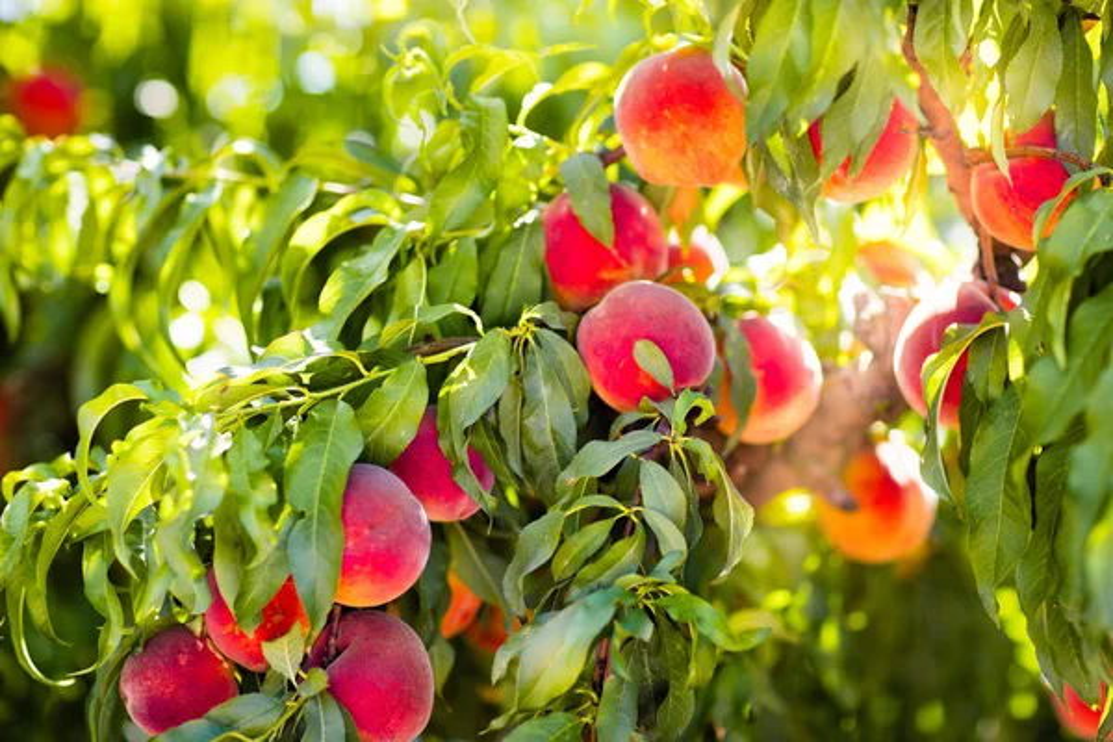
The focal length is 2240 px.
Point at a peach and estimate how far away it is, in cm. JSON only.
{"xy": [930, 344], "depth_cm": 118.9}
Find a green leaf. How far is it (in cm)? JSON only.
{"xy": [997, 499], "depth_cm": 102.8}
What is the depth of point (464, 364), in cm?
108.2
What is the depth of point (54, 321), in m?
1.570
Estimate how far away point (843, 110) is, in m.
1.035
